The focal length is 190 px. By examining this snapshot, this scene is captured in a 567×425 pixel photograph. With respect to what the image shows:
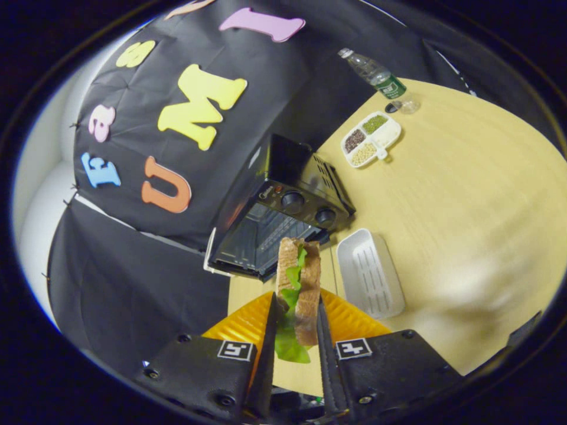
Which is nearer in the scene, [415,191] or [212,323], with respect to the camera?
[415,191]

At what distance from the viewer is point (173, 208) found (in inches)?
36.00

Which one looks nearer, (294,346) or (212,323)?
(294,346)

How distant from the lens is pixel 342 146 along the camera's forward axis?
0.473m

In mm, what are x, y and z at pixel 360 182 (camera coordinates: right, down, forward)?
(163, -74, 378)

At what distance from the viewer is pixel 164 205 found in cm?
89.7

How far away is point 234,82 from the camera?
50.8 centimetres

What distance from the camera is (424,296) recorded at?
6.71 inches

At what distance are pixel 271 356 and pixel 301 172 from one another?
12.45 inches

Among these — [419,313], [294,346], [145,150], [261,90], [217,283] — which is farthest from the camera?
[217,283]

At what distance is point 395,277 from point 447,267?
7.9 cm

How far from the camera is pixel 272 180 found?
27.7cm

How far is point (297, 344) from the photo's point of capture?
0.101 meters

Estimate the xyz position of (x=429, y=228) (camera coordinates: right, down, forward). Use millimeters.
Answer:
(202, 25, 207)

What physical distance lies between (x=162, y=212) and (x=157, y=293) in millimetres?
624

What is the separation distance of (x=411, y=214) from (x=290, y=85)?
1.929ft

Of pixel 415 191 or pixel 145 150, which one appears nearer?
pixel 415 191

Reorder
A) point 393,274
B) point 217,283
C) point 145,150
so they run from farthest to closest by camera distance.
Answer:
1. point 217,283
2. point 145,150
3. point 393,274

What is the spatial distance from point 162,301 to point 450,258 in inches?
57.93

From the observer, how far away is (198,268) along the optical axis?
96.7 centimetres

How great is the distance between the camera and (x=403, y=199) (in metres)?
0.268

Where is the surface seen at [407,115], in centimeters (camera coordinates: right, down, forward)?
(27.2, -25.0, 30.5)

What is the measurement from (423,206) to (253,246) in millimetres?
479
